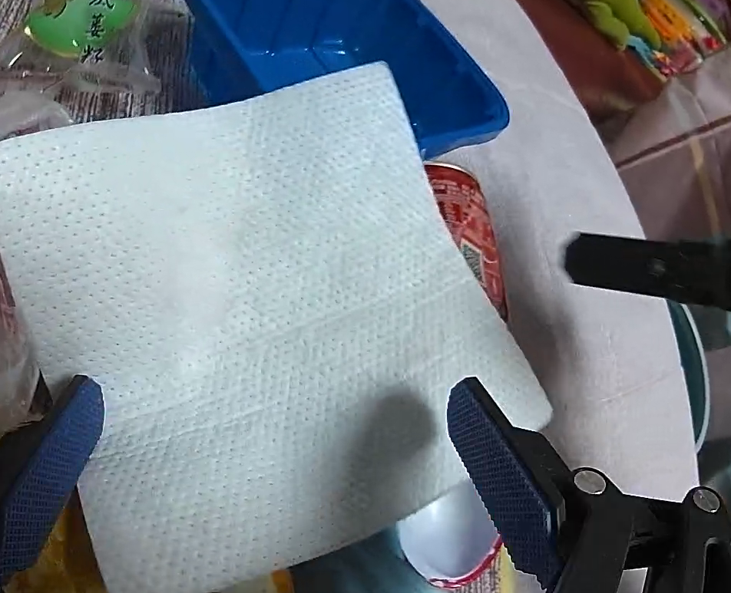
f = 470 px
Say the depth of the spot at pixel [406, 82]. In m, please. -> 0.252
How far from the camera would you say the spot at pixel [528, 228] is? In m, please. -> 0.278
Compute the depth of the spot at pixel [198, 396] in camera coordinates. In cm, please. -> 11.5
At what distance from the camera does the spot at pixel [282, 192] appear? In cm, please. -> 13.4
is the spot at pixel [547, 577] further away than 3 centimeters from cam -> yes
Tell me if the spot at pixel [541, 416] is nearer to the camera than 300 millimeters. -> yes
